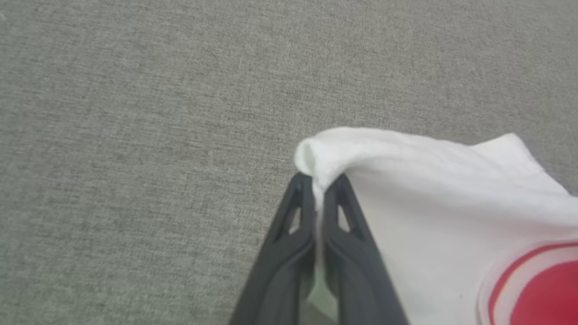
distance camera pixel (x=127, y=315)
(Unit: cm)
It's 14.2 cm away.
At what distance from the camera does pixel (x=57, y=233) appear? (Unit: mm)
Looks like 153 mm.
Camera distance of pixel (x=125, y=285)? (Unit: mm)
Depth: 147 mm.
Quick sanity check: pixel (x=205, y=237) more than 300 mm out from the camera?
nope
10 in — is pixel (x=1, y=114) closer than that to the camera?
yep
